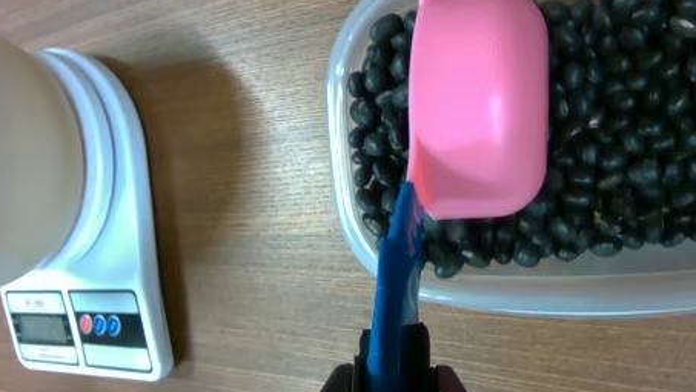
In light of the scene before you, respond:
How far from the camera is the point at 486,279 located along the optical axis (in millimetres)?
170

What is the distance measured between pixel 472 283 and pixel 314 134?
139mm

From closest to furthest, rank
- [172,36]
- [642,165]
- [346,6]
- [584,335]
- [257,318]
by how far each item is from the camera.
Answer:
[642,165] < [584,335] < [346,6] < [257,318] < [172,36]

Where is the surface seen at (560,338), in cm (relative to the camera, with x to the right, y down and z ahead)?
(9.7, 6.6, 21.8)

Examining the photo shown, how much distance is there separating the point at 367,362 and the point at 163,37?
29.9 centimetres

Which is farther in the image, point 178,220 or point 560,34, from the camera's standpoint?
point 178,220

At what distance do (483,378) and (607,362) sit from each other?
0.192ft

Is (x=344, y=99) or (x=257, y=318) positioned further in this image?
(x=257, y=318)

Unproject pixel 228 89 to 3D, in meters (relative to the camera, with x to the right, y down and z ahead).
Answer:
(-0.070, -0.063, 0.305)

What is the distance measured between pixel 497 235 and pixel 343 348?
13.2 centimetres

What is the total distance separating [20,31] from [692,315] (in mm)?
472

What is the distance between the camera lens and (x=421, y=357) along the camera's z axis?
0.09 m

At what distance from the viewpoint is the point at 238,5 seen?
29.8 cm

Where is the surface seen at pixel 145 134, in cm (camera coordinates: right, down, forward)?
(-13.1, -4.0, 34.0)

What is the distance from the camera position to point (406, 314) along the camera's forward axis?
92 mm

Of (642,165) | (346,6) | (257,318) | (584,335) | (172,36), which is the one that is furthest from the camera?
(172,36)

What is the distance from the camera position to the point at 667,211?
0.17m

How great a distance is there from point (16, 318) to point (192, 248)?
169 millimetres

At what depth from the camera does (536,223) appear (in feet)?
0.57

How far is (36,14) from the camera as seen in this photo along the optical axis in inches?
15.35

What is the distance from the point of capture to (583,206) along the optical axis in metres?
0.17

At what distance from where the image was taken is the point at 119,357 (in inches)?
13.33

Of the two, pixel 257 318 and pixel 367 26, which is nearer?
pixel 367 26
